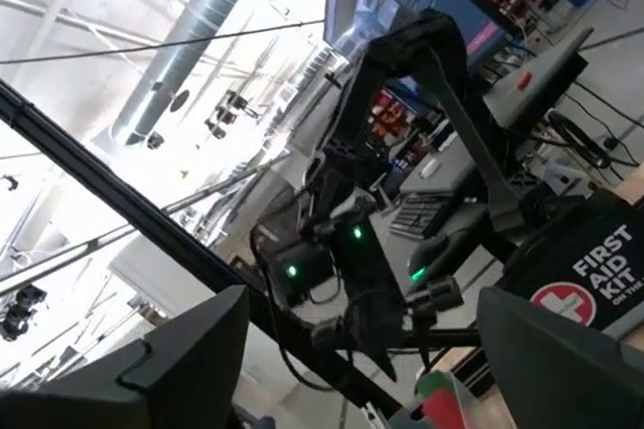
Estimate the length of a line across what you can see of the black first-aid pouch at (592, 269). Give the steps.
Actual size ≈ 13.8 cm
Edge pixels: (548, 225), (643, 320)
Apparent size = √((643 − 548)² + (320 − 225)²) = 134 px
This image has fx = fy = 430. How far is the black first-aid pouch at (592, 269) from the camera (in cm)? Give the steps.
Distance = focal length × actual size ÷ apparent size = 430 × 13.8 ÷ 134 = 44.3 cm
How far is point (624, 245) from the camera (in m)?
0.433
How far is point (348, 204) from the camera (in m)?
0.490
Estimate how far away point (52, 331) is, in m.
4.135
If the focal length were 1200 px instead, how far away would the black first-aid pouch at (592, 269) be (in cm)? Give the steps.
Distance = focal length × actual size ÷ apparent size = 1200 × 13.8 ÷ 134 = 123.6 cm
